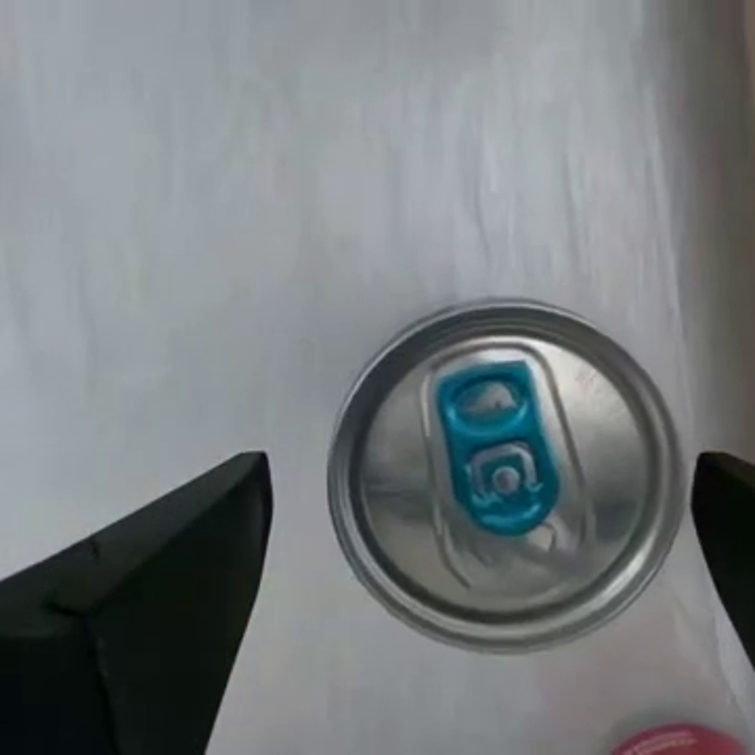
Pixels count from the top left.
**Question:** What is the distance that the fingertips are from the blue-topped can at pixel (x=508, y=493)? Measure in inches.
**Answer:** Roughly 0.4 inches.

